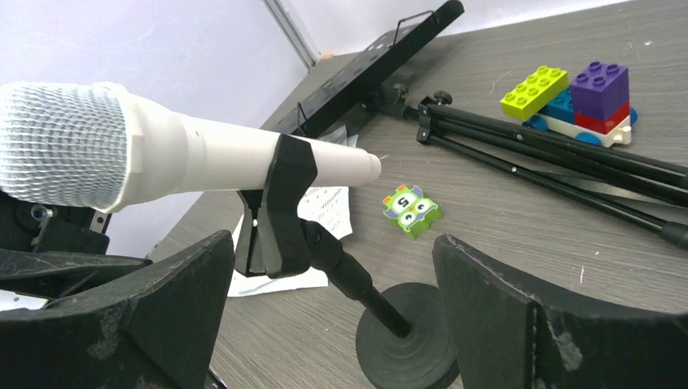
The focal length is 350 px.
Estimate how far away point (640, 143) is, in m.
0.345
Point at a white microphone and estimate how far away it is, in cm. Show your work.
Position in the image: (101, 151)
Edge pixels: (139, 96), (139, 203)
Span in the image = 203 - 96 = 107 px
Actual span: about 3.8 cm
Depth = focal length * actual span / span in the image = 350 * 3.8 / 107 = 12.4 cm
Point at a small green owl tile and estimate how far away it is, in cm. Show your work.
Position in the image: (411, 211)
Edge pixels: (396, 225), (424, 197)
Span in the image = sqrt((424 - 396)^2 + (225 - 197)^2) = 40 px
Actual span: about 4.8 cm
Depth = focal length * actual span / span in the image = 350 * 4.8 / 40 = 42.0 cm
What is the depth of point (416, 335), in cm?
31.7
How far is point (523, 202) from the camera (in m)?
0.369
